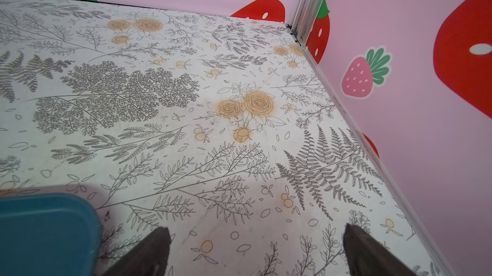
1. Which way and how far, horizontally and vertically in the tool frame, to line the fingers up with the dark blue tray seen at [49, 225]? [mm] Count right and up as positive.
[-144, -20]
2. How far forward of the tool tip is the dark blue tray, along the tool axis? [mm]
22
